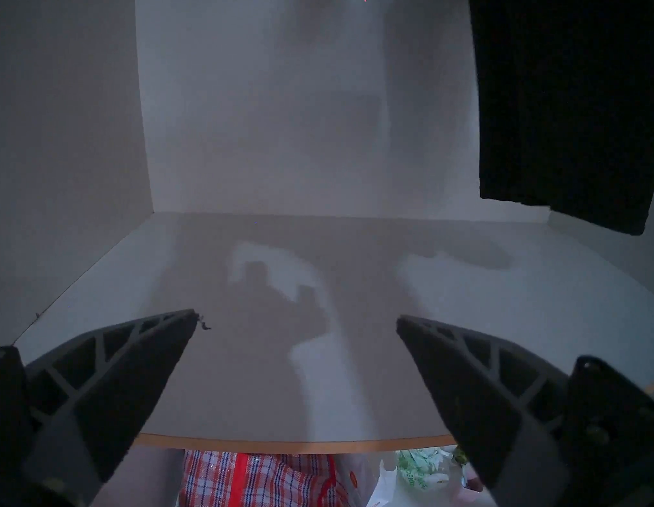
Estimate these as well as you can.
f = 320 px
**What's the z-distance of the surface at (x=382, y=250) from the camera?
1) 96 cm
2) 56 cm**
2)

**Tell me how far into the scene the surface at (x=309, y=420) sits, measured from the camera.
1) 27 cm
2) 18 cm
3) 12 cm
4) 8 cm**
1)

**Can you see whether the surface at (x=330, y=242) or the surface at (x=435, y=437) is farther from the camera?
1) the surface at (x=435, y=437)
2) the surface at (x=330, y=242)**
2)

